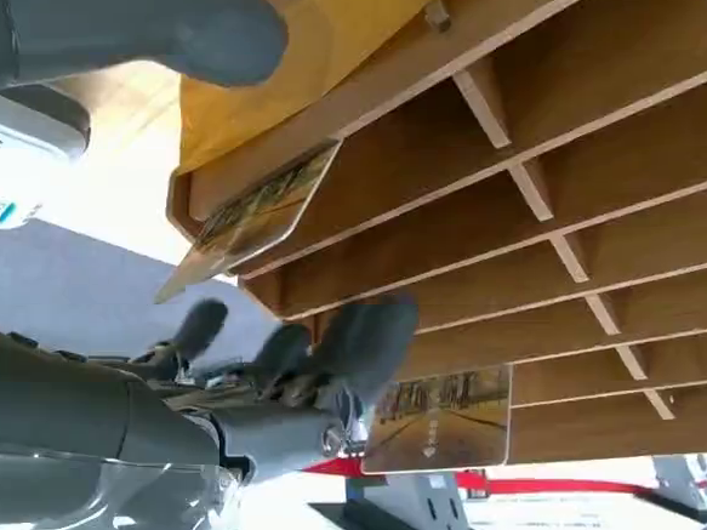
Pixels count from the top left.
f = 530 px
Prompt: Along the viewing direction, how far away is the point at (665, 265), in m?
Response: 0.147 m

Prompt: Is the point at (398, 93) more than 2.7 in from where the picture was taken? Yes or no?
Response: Yes

